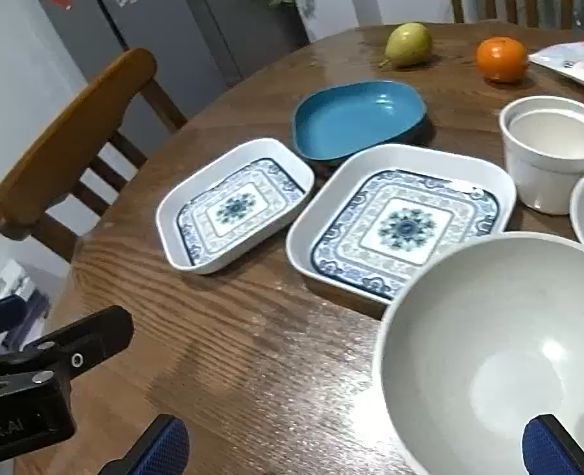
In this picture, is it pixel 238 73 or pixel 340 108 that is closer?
pixel 340 108

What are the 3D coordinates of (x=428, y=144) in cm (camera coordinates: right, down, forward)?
(12.4, -9.1, 35.5)

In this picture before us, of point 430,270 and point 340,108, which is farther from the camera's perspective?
point 340,108

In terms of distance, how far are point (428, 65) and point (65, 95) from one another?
1.724 metres

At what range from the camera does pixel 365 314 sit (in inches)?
10.11

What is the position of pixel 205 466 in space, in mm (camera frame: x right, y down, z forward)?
(-61, 144, 223)

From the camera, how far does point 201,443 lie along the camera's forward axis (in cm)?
23.6

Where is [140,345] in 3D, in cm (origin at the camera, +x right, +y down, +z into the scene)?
(-13.3, 8.7, 31.8)

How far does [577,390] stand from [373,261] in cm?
16.2

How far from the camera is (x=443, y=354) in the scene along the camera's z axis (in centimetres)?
19.3

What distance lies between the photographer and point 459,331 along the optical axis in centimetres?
19.8

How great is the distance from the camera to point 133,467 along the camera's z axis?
0.265 feet

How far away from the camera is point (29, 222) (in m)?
0.445

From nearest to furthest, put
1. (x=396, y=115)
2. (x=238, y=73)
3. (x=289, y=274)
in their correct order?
(x=289, y=274), (x=396, y=115), (x=238, y=73)

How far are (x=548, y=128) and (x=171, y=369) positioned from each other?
347 mm

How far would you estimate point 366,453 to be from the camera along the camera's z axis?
0.637ft

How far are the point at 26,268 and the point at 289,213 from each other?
1704 millimetres

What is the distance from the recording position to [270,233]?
33.5cm

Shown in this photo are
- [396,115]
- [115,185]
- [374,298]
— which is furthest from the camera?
[115,185]

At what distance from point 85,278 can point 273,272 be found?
260mm

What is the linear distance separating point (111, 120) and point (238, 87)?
0.737 ft

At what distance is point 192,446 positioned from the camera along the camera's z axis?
0.776ft

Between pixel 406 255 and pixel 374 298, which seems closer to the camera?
pixel 374 298
